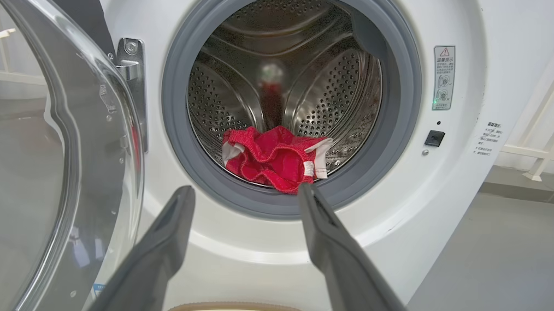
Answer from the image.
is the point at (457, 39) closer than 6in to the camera No
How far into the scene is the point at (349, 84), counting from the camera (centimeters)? About 63.5cm
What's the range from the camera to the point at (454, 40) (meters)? About 0.305m
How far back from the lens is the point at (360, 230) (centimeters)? About 41.8cm
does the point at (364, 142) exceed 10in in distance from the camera Yes
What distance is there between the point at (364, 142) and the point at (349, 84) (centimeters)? About 27.5cm
